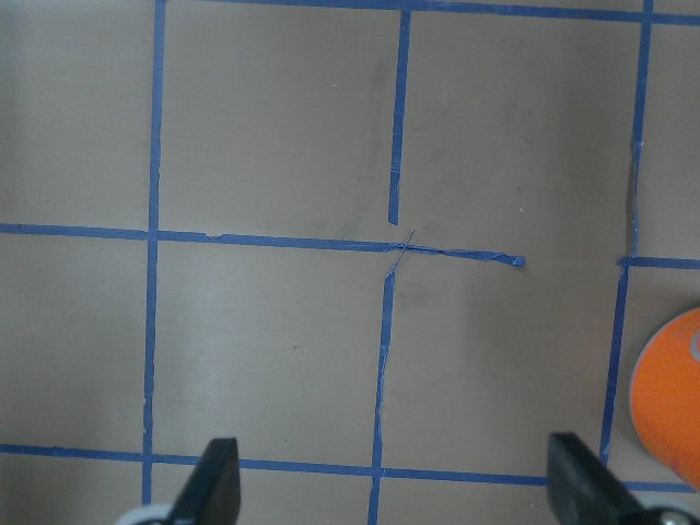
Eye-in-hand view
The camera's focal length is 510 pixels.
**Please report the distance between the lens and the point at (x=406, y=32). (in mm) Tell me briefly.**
From where the picture was taken, the point at (x=406, y=32) is about 497 mm away.

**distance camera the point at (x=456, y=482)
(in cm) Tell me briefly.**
The camera is separated from the point at (x=456, y=482) by 53.7 cm.

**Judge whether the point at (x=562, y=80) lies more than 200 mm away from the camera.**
yes

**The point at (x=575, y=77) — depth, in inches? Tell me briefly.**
Relative to the camera, the point at (x=575, y=77) sits at a depth of 19.6 in.

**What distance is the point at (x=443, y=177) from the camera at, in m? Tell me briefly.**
From where the picture was taken, the point at (x=443, y=177) is about 0.509 m away.

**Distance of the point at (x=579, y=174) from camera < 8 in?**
no

